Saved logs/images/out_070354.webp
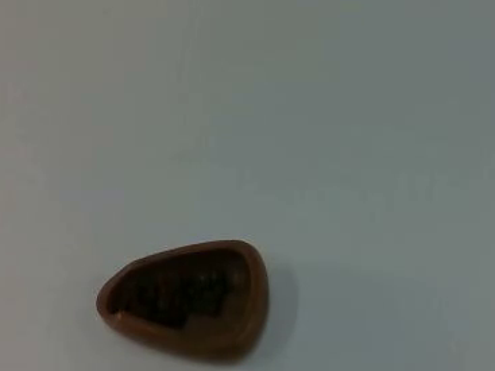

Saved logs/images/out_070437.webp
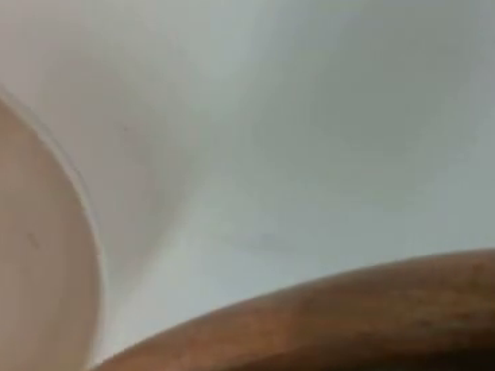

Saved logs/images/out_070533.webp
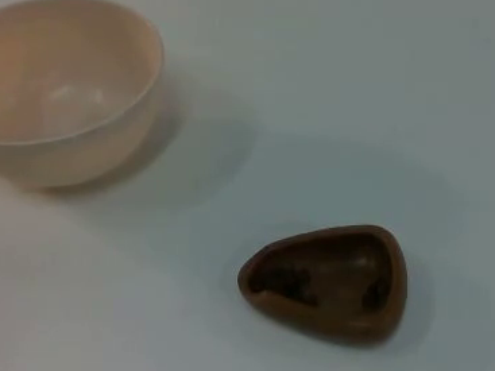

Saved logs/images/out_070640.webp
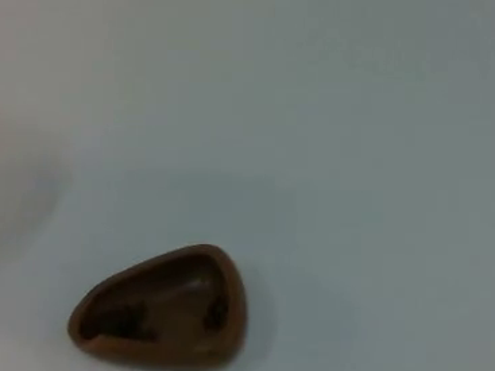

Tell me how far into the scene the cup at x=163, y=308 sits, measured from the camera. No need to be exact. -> Around 46 centimeters
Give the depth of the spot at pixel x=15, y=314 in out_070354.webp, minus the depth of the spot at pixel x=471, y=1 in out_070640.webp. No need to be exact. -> -17 centimeters
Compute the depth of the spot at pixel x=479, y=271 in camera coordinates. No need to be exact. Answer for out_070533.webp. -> Around 48 centimeters
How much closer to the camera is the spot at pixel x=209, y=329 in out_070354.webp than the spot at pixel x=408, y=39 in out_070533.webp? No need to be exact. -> 18 centimeters
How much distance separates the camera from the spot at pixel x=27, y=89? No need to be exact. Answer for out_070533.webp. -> Around 59 centimeters
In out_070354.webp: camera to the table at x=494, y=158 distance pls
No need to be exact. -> Around 53 centimeters
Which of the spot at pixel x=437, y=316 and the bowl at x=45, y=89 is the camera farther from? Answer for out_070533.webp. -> The bowl at x=45, y=89
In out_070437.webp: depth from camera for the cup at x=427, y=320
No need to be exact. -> Around 10 centimeters
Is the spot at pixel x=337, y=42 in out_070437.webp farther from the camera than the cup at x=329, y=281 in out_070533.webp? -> No
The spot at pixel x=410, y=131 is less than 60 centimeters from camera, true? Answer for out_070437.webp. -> Yes
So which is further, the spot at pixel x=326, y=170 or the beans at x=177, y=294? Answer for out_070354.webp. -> The spot at pixel x=326, y=170
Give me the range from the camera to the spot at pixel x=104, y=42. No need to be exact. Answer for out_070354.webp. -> Around 66 centimeters
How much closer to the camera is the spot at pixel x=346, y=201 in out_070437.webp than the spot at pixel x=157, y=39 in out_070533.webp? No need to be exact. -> 20 centimeters
